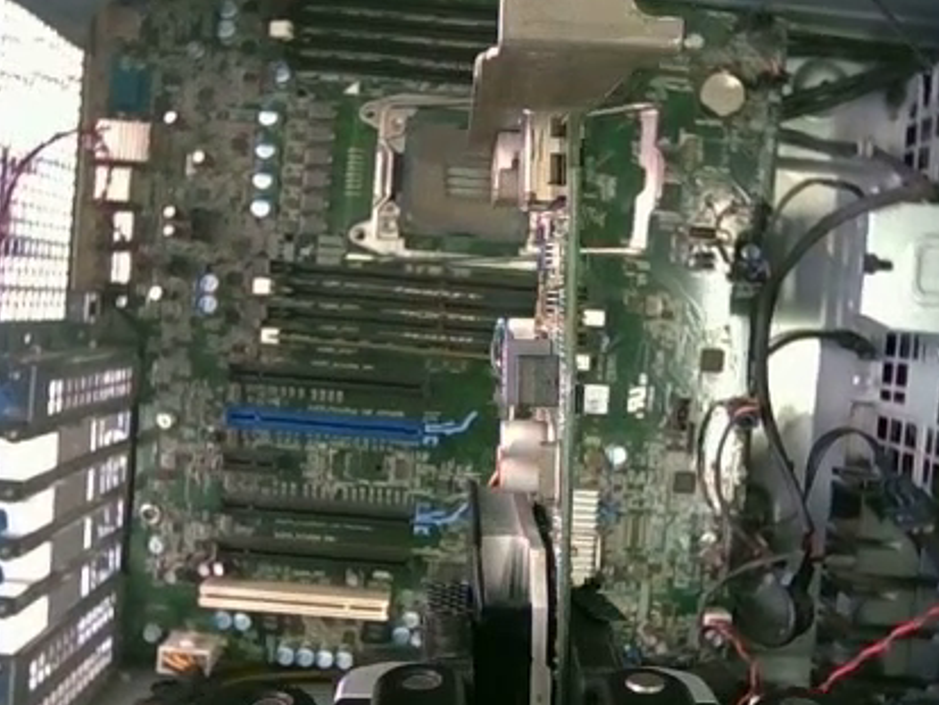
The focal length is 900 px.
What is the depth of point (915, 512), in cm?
33.4
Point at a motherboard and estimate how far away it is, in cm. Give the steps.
Pixel: (337, 289)
Edges: (131, 316), (747, 324)
Apparent span = sqrt((747 - 131)**2 + (324 - 316)**2) = 616 px
Real span ~ 28.5 cm
Distance = focal length * real span / apparent span = 900 * 28.5 / 616 = 41.6 cm
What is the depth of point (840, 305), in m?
0.43
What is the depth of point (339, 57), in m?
0.41
